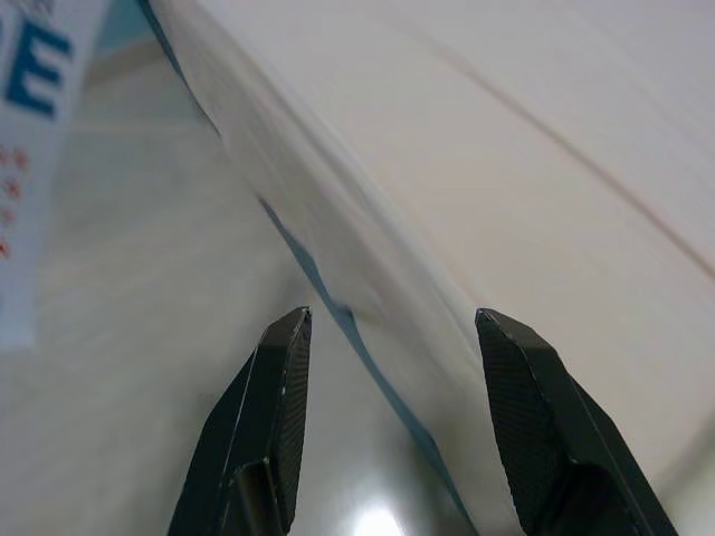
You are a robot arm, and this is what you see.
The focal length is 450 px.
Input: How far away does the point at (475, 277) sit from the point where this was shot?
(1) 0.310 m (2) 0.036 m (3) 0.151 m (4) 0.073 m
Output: 1
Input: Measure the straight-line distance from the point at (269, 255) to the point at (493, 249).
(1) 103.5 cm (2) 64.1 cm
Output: 2
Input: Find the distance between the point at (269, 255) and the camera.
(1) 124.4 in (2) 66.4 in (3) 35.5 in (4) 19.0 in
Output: 3
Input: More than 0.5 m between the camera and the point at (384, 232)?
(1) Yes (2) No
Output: 2
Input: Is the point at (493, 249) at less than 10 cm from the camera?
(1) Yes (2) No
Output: 2
